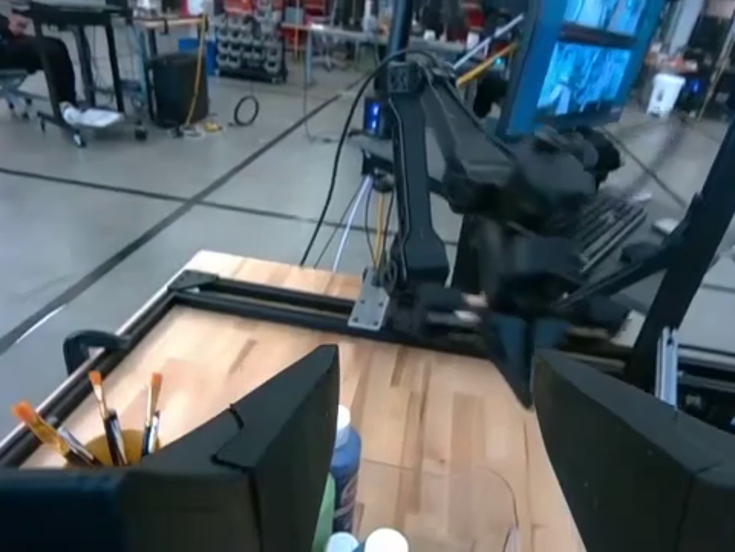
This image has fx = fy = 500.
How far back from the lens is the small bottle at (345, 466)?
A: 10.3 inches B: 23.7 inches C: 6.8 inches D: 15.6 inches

D

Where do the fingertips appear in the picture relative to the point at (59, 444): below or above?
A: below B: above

B

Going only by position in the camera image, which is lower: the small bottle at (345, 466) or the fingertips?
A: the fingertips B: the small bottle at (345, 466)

B

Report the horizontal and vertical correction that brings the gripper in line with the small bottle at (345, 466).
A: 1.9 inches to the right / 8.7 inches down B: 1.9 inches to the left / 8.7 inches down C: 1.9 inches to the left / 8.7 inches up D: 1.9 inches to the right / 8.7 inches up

B

